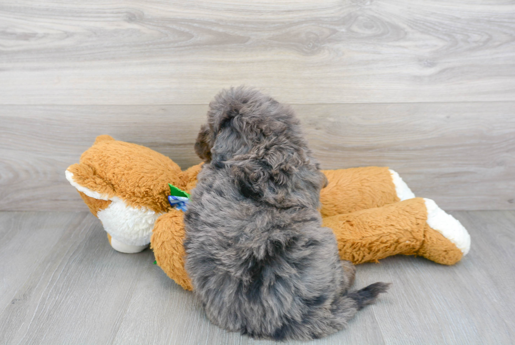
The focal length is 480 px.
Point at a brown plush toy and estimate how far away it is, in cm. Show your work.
Position in the image: (343, 201)
Endpoints: (69, 179), (466, 230)
Apparent size = sqrt((466 - 69)^2 + (230 - 179)^2) = 400 px
True size ≈ 50.0 cm
Depth = focal length * true size / apparent size = 480 * 50.0 / 400 = 60.0 cm
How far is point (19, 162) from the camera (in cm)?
71.5
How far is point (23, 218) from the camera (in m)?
0.73
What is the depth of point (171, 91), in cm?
66.3
